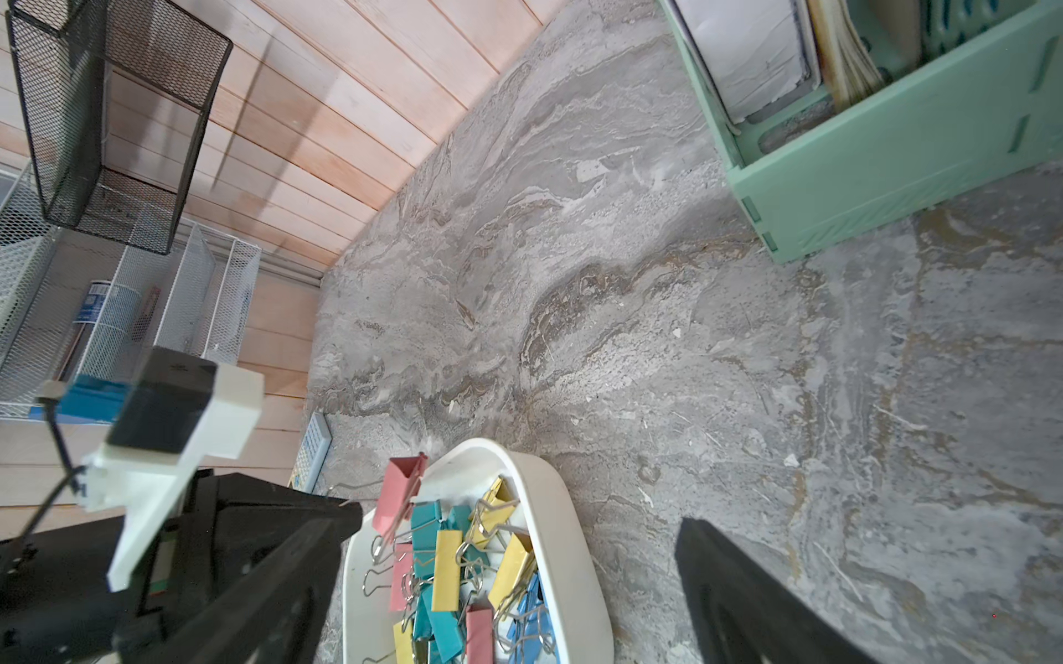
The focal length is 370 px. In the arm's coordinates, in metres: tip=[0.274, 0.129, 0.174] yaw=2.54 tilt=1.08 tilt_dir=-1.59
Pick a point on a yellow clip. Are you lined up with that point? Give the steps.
Yellow clip: at (448, 538)
Where the gripper would land if it went straight down: (732, 509)
Offset right in the image ≈ -0.202 m
Offset up in the image ≈ -0.027 m
Image right, in the arm's axes = (cos(yaw), sin(yaw)) = (cos(2.54), sin(2.54)) = (-0.824, 0.566)
Image up, in the arm's axes = (-sin(yaw), cos(yaw)) = (-0.566, -0.824)
Move = offset right × image right + offset up × image up = -0.202 × (-0.824, 0.566) + (-0.027) × (-0.566, -0.824) = (0.182, -0.092) m
Target = tip + move = (0.274, 0.129) + (0.182, -0.092) = (0.456, 0.037) m
Length of the move = √(0.182² + (-0.092)²) = 0.204 m
Lined up (within 0.02 m)? 0.204 ≥ 0.02, so no
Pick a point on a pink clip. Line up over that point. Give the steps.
Pink clip: at (404, 471)
Where the gripper would land if it went straight down: (732, 509)
Offset right in the image ≈ -0.158 m
Offset up in the image ≈ 0.018 m
Image right, in the arm's axes = (cos(yaw), sin(yaw)) = (cos(2.54), sin(2.54)) = (-0.824, 0.566)
Image up, in the arm's axes = (-sin(yaw), cos(yaw)) = (-0.566, -0.824)
Move = offset right × image right + offset up × image up = -0.158 × (-0.824, 0.566) + 0.018 × (-0.566, -0.824) = (0.120, -0.104) m
Target = tip + move = (0.274, 0.129) + (0.120, -0.104) = (0.394, 0.025) m
Length of the move = √(0.120² + (-0.104)²) = 0.159 m
Lined up before the move (within 0.02 m)? 0.159 ≥ 0.02, so no
